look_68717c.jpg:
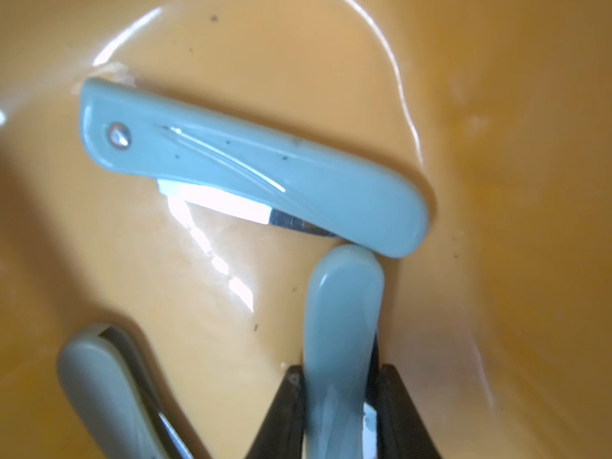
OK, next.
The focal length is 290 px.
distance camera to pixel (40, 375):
10.1 cm
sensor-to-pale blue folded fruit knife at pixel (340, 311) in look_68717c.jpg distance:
8.1 cm
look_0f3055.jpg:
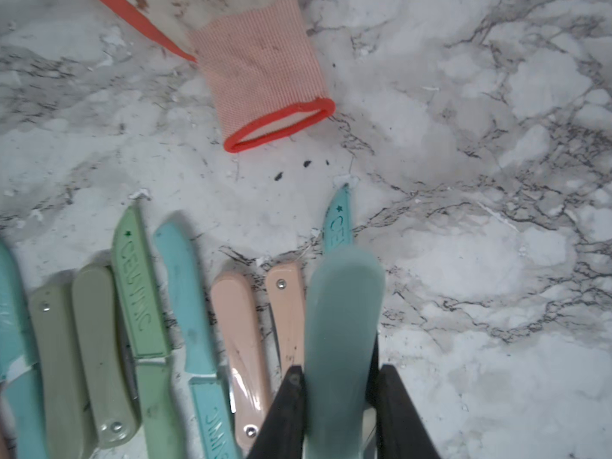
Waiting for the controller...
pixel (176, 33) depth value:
17.2 cm
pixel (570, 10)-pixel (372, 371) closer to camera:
pixel (372, 371)
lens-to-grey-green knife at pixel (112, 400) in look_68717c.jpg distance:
9.6 cm
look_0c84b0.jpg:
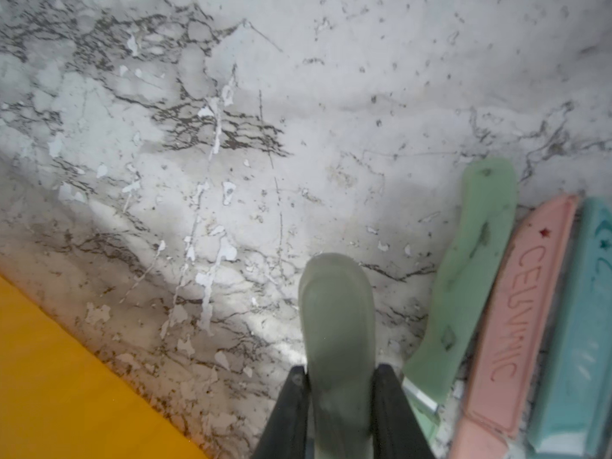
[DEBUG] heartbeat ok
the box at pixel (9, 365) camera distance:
13.0 cm
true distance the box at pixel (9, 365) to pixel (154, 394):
5.6 cm
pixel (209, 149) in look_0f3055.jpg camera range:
18.5 cm
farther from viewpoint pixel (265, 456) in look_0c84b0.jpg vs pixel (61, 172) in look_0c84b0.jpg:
pixel (61, 172) in look_0c84b0.jpg
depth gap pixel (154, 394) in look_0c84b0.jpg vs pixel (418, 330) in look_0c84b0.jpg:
3.9 cm
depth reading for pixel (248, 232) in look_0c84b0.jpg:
13.4 cm
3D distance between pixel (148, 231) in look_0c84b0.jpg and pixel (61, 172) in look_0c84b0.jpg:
5.9 cm
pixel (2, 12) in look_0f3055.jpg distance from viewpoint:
18.9 cm
